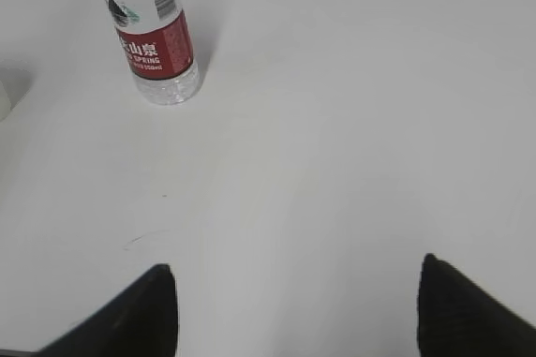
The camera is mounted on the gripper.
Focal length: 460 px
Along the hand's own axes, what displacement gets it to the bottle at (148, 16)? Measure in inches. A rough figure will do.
5 in to the left, 2 in up, 12 in forward
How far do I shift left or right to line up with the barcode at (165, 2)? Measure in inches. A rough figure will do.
4 in to the left
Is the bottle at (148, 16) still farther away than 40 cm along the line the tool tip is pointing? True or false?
false
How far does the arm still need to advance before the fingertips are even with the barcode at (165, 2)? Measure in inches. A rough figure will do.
12 in
